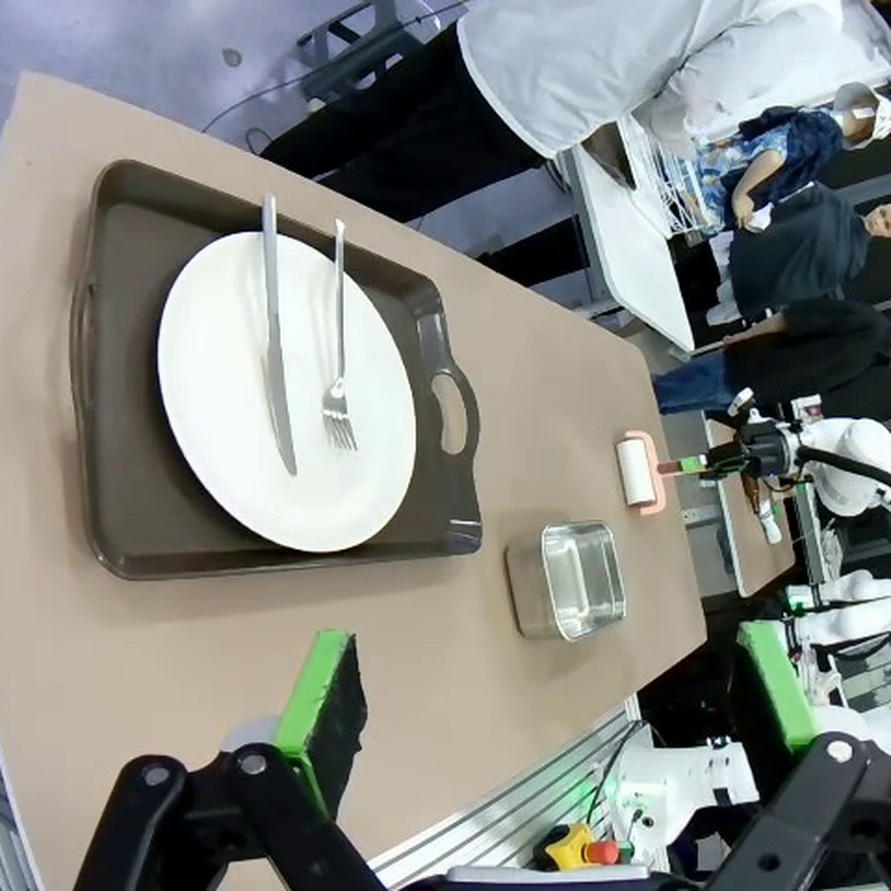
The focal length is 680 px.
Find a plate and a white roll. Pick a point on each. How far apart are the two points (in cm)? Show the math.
Plate: pixel (344, 496), depth ≈ 50.9 cm
White roll: pixel (633, 453), depth ≈ 106.0 cm
Gap across the image ≈ 30.4 cm
Depth gap = 106.0 − 50.9 = 55.1 cm
Total distance = √(gap across the image² + depth gap²) = √(30.4² + 55.1²) = 62.9 cm
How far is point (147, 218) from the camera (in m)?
0.41
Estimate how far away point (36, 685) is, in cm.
27.9
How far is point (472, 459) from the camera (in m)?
0.67
